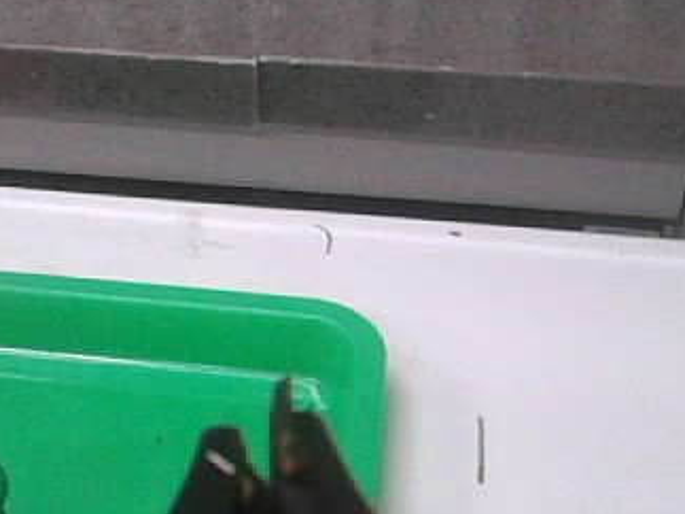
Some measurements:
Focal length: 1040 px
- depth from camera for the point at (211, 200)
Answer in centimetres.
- 61.4 cm.
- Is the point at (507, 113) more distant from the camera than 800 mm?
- no
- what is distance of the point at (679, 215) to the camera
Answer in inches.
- Somewhere near 23.1 in.
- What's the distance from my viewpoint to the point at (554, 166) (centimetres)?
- That's 57.4 cm.
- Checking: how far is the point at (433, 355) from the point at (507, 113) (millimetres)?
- Around 132 mm.
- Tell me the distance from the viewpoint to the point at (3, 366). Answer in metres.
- Approximately 0.480 m.
